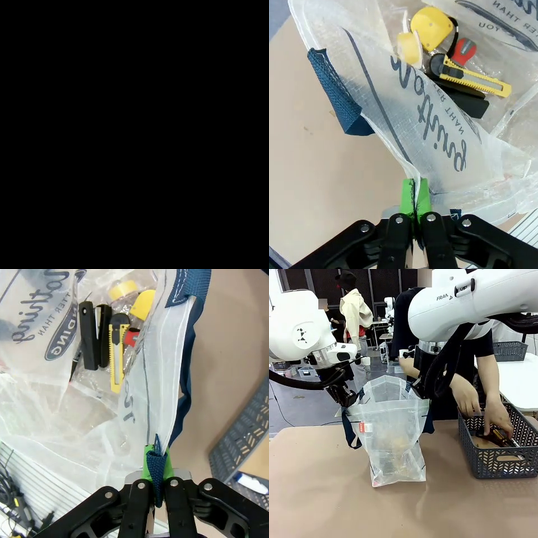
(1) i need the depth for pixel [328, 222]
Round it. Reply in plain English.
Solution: About 16 inches from the camera.
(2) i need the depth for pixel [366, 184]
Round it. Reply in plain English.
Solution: About 16 inches from the camera.
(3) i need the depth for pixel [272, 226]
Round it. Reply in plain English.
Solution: About 17 inches from the camera.
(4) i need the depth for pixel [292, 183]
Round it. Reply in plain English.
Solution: About 16 inches from the camera.
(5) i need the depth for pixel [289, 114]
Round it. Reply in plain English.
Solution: About 15 inches from the camera.
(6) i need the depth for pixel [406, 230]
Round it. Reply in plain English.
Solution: About 4 inches from the camera.
